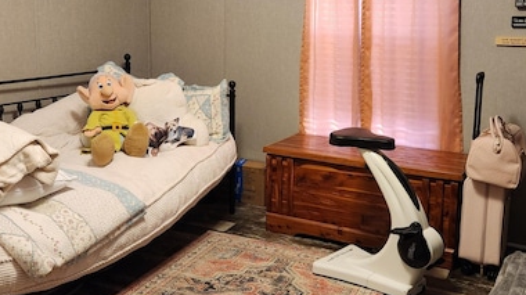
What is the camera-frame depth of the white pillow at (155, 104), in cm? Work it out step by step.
Edge pixels: (130, 104), (187, 105)
Actual size across the view ~ 36.7 cm
Size in pixels = sqrt((187 - 130)**2 + (105 - 104)**2) = 57 px
Focal length ~ 570 px
Depth = focal length * actual size / size in pixels = 570 * 36.7 / 57 = 367.0 cm
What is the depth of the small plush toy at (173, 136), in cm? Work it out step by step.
Edge pixels: (148, 140), (194, 131)
Actual size across the view ~ 28.3 cm
Size in pixels = sqrt((194 - 148)**2 + (140 - 131)**2) = 47 px
Depth = focal length * actual size / size in pixels = 570 * 28.3 / 47 = 343.2 cm
